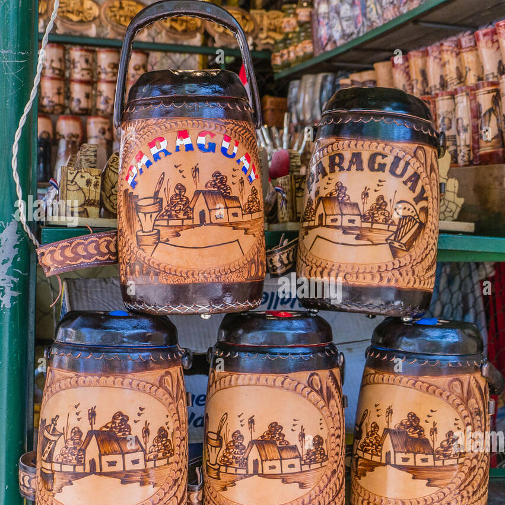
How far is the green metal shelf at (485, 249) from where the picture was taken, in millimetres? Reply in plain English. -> The camera is separated from the green metal shelf at (485, 249) by 1312 millimetres.
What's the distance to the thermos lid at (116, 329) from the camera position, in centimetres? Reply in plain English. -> The z-distance from the camera to the thermos lid at (116, 329) is 111.8 centimetres.
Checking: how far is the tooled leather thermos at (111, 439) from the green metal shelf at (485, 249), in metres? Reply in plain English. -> The Euclidean distance from the tooled leather thermos at (111, 439) to the green metal shelf at (485, 249) measures 0.554 metres.
